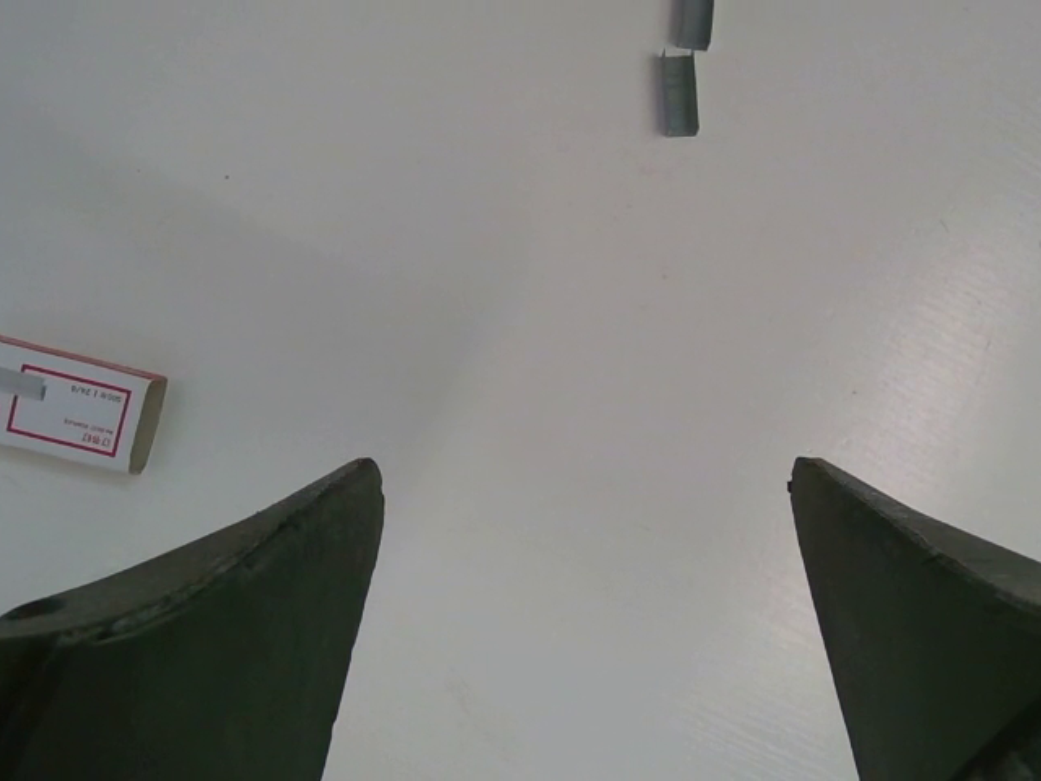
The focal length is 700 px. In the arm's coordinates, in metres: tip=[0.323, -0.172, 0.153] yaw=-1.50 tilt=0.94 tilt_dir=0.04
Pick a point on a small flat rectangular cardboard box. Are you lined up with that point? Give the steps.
Small flat rectangular cardboard box: pixel (59, 402)
Where the gripper would land if lowered straight down: (575, 456)
Gap right in the image ≈ -0.200 m
Gap up in the image ≈ 0.021 m
Image right, in the arm's axes = (cos(yaw), sin(yaw)) = (cos(-1.50), sin(-1.50)) = (0.071, -0.997)
Image up, in the arm's axes = (-sin(yaw), cos(yaw)) = (0.997, 0.071)
Move = gap right × image right + gap up × image up = -0.200 × (0.071, -0.997) + 0.021 × (0.997, 0.071) = (0.007, 0.201) m
Goal = tip + move = (0.323, -0.172) + (0.007, 0.201) = (0.330, 0.029) m
Length of the move = √(0.007² + 0.201²) = 0.201 m
Lined up (within 0.02 m)? 0.201 ≥ 0.02, so no
